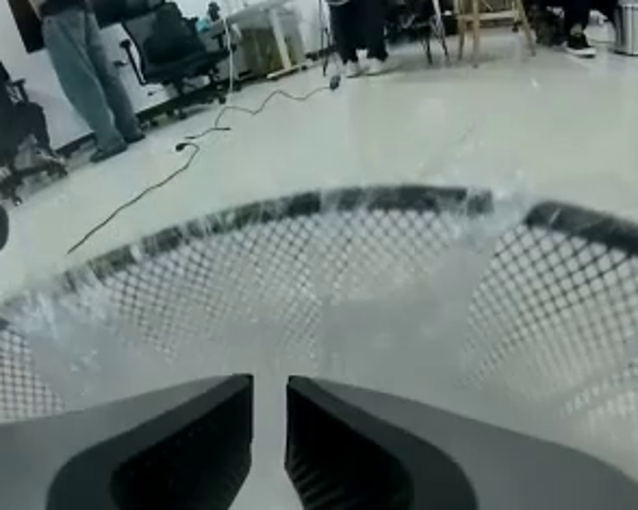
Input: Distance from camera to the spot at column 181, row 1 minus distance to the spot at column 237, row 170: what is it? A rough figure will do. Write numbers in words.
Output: one hundred ninety centimetres
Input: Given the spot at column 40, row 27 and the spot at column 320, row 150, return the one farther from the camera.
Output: the spot at column 40, row 27
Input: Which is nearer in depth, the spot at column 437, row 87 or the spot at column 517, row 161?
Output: the spot at column 517, row 161
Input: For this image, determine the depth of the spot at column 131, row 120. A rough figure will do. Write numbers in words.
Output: one hundred ninety-one centimetres
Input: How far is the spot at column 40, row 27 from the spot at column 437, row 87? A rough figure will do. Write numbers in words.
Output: two hundred ninety-nine centimetres
